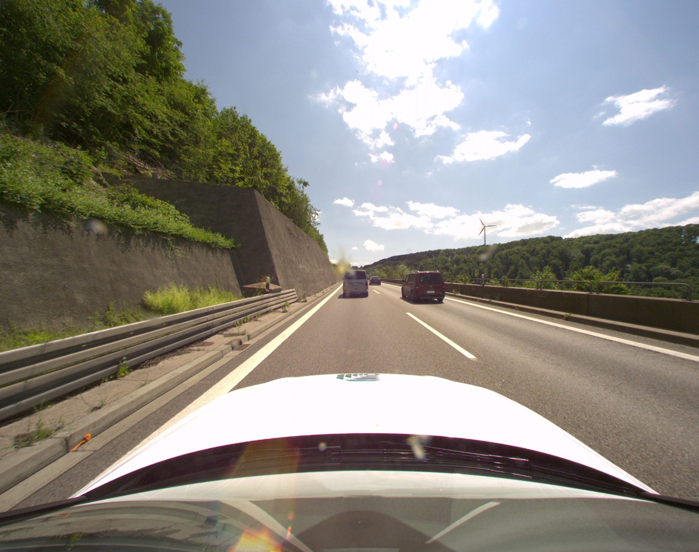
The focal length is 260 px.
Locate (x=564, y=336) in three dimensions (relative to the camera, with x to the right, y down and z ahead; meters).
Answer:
(5.20, 1.53, 6.49)

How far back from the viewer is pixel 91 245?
5346 mm

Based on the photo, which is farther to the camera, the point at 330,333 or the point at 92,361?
the point at 330,333

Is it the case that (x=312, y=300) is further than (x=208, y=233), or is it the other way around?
(x=312, y=300)

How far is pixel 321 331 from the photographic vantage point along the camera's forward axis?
7.19m

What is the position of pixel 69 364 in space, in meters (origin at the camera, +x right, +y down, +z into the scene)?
(-3.26, 1.01, 2.99)

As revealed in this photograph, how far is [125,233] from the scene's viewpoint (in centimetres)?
636

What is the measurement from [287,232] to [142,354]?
572 inches

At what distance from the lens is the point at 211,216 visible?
12.2 meters

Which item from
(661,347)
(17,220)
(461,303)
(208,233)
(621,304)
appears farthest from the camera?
(461,303)

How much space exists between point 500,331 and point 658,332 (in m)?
3.22

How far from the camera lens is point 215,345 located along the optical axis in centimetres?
541

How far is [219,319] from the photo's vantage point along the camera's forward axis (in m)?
6.32

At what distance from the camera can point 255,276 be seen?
40.5 feet

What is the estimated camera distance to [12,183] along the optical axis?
4.27m

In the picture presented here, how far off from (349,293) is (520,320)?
35.9ft

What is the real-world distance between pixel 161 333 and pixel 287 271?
10.4 m

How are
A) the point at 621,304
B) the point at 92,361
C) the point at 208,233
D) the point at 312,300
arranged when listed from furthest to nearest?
the point at 312,300
the point at 208,233
the point at 621,304
the point at 92,361

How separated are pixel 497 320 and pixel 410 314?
3.05 metres

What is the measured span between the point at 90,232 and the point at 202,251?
402cm

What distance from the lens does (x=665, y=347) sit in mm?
5373

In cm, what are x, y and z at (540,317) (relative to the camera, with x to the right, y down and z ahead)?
(657, 150, 921)

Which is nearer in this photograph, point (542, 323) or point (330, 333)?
point (330, 333)
